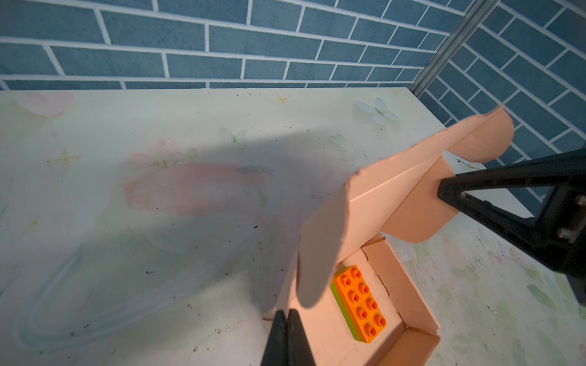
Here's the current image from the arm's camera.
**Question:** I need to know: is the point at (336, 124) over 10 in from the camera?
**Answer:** Yes

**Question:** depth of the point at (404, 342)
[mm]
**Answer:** 228 mm

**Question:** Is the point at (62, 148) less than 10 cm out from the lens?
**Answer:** No

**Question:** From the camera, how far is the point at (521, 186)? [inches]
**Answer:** 5.3 in

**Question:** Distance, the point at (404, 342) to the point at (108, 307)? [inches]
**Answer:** 11.8 in

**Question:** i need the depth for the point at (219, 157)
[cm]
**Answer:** 29.6 cm

